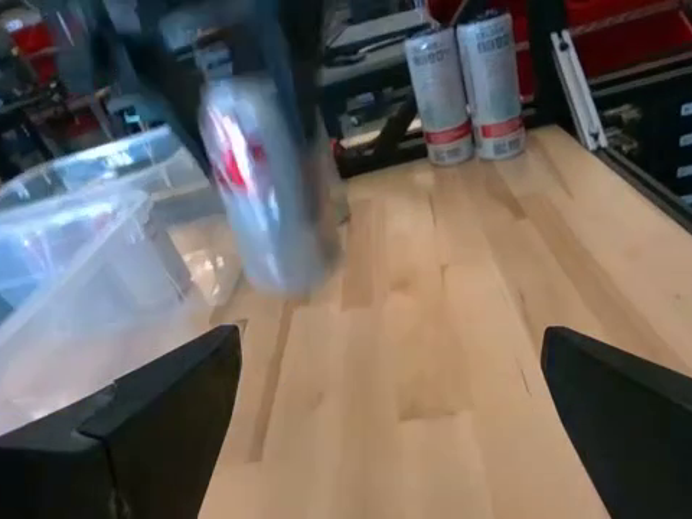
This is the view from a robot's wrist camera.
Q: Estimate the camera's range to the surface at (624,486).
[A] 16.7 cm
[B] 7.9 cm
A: B
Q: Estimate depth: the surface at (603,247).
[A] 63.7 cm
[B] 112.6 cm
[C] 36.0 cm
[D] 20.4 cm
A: C
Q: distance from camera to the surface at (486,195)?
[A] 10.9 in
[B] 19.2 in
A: B
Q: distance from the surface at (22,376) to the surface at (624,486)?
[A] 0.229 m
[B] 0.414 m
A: A
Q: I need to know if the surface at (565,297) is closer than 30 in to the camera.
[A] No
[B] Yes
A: B
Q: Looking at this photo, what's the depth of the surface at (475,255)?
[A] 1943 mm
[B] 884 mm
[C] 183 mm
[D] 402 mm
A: D
